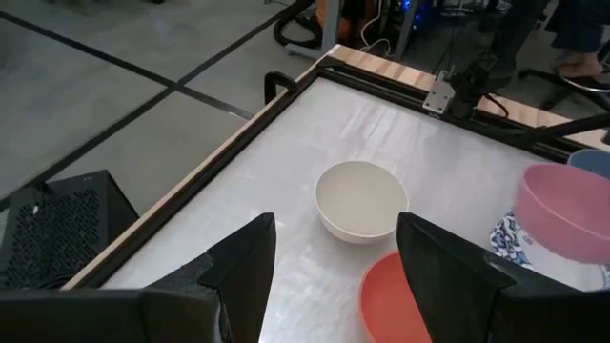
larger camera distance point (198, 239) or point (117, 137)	Point (117, 137).
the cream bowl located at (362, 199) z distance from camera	56 cm.
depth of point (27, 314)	4 cm.
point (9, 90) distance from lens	210 cm.
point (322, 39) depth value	254 cm.
